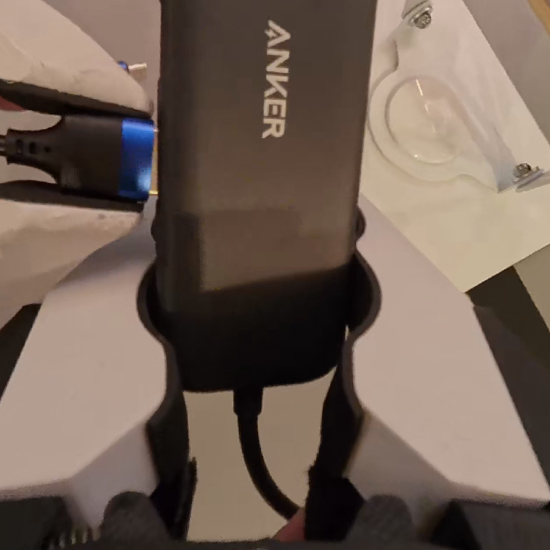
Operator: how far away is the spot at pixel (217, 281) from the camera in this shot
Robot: 9.2 cm
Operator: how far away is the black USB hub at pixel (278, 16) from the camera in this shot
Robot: 8.2 cm
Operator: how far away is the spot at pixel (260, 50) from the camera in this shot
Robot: 8.3 cm
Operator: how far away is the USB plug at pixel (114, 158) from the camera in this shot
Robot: 8.4 cm
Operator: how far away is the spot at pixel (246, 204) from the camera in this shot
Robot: 9.0 cm
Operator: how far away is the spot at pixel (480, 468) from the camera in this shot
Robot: 6.8 cm
